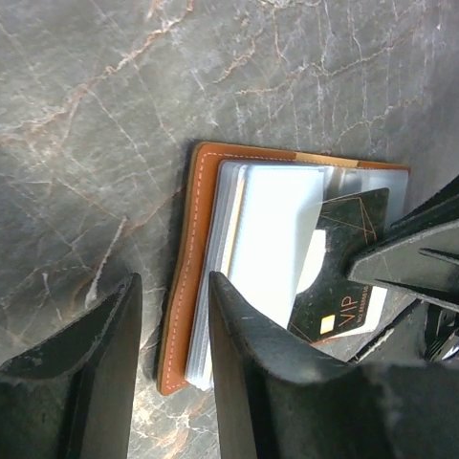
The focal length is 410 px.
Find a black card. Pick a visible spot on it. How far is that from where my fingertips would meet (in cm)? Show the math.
Where the fingertips would meet: pixel (172, 282), depth ≈ 14.9 cm
Black card: pixel (330, 311), depth ≈ 21.7 cm
Forward = object depth - fingertip depth = 21.7 - 14.9 = 6.8 cm
Right of the fingertips ≈ 8.2 cm
Down from the fingertips ≈ 2.4 cm
Total distance = √(forward² + right² + down²) = √(6.8² + 8.2² + 2.4²) = 10.9 cm
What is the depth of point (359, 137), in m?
0.21
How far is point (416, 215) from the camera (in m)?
0.21
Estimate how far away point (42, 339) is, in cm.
13.7
